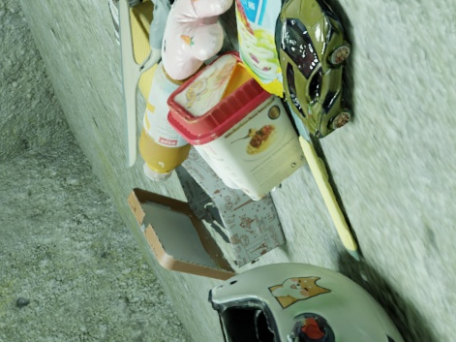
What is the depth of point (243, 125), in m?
0.895
